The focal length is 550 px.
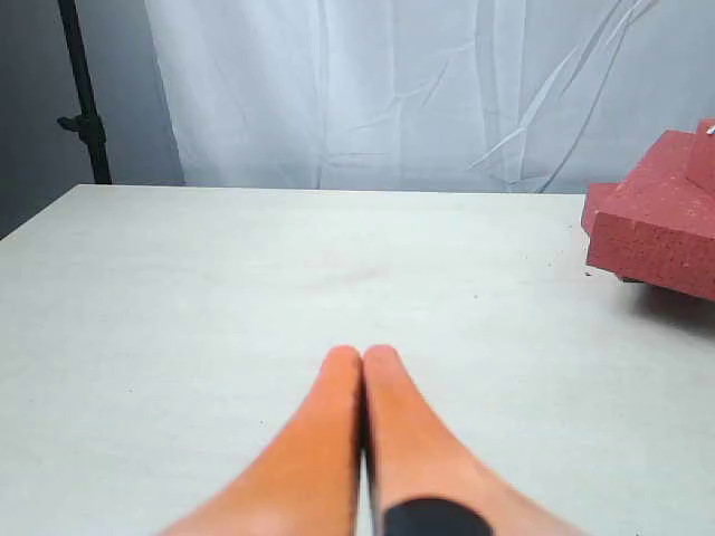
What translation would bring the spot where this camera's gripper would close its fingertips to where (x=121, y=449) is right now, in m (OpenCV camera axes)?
(-0.146, 0.095, 0.221)

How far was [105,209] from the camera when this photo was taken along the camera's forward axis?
66.0 cm

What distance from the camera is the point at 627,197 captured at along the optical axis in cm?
43.3

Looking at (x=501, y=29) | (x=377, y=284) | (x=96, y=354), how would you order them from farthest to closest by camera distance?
(x=501, y=29) > (x=377, y=284) > (x=96, y=354)

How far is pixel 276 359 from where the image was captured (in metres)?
0.41

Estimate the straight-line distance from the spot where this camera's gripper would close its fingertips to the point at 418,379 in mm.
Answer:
283

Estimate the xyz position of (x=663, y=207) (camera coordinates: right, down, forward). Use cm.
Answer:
(23.0, -2.7, 41.6)

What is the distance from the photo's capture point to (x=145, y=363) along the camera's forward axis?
411mm

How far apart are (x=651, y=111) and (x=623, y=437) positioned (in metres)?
0.46

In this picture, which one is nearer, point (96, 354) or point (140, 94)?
point (96, 354)

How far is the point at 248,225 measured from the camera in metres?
0.62

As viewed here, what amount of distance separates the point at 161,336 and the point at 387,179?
38.7 cm

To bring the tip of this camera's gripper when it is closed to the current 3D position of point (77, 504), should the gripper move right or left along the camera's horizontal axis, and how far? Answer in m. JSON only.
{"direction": "left", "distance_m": 0.155}

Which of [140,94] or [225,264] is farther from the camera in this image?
[140,94]

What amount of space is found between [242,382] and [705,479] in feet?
0.96

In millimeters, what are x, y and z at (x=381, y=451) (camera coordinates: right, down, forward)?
(4, 29, 77)

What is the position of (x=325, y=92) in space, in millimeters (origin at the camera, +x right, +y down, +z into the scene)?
(-37, -187, 684)

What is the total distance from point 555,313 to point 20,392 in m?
0.41

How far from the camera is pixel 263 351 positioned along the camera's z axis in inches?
16.58

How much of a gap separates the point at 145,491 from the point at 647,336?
37.2 cm

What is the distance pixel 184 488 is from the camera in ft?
1.04

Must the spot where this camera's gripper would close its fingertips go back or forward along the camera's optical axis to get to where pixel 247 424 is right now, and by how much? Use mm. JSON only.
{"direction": "forward", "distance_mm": 237}

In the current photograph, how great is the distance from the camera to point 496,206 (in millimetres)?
658

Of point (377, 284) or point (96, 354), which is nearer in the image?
point (96, 354)

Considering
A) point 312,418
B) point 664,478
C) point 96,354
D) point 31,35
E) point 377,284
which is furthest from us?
point 31,35

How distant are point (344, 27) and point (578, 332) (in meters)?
0.43

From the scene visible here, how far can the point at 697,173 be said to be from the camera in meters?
0.45
